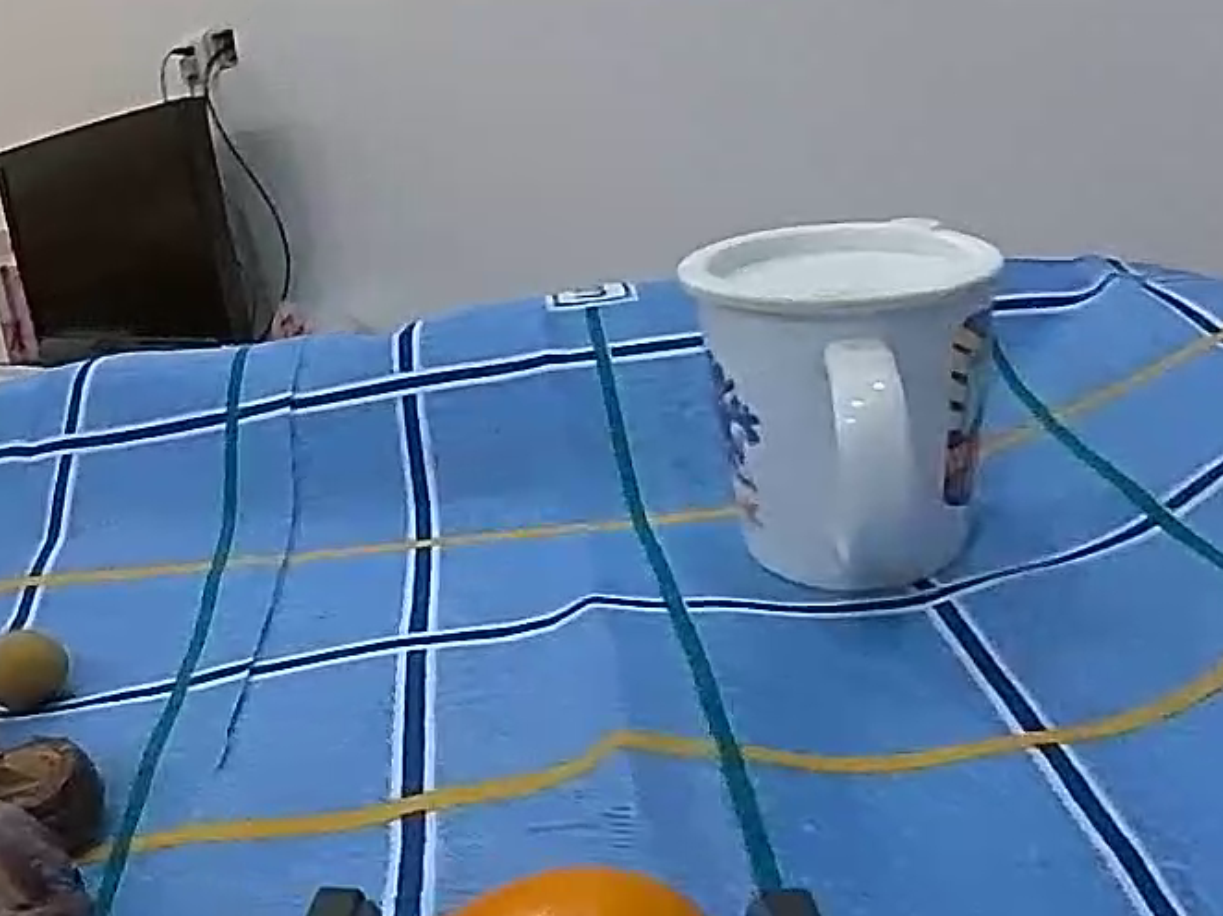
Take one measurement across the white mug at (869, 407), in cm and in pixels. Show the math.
Physical size ≈ 7.9 cm
Edges: (719, 412), (985, 404)
Size in pixels = √((985 − 719)² + (412 − 404)²) = 266 px
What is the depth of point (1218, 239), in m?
0.99
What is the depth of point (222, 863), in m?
0.25
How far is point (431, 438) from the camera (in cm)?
43.1
